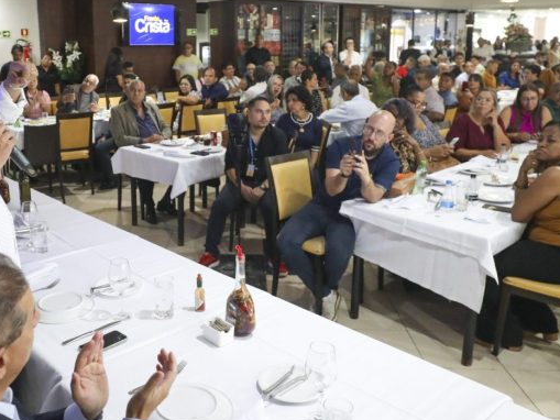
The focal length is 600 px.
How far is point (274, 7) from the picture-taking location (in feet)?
47.8

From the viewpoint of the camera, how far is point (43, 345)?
5.70ft

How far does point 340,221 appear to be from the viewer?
12.2 ft

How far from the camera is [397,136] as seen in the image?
13.6 ft

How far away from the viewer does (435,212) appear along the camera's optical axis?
3.36 metres

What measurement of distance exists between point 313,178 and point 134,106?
2.47 m

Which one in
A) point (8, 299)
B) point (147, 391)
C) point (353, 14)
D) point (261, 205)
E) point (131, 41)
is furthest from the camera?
point (353, 14)

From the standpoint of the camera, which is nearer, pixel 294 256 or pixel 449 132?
pixel 294 256

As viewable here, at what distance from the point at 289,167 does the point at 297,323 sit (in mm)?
2180

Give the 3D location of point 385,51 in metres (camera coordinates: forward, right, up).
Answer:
(18.69, 3.14, 4.76)

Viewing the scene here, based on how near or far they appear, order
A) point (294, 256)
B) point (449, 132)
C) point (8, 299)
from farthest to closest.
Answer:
point (449, 132) > point (294, 256) > point (8, 299)

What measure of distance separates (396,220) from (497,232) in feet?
1.67

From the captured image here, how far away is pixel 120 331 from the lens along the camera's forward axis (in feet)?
5.97

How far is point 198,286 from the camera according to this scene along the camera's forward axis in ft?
6.41

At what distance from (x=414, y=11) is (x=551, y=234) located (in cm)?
1813

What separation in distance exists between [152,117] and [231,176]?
175cm

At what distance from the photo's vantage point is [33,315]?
109 centimetres

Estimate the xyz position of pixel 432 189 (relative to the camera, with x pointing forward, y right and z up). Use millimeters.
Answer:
(3751, 917, 120)

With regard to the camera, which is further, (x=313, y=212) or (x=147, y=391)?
(x=313, y=212)

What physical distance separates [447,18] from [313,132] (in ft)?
60.1

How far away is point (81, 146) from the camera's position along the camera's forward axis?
21.2ft

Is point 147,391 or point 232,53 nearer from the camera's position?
point 147,391

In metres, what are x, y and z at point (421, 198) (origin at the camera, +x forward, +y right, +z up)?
(3.58, 0.81, 0.06)
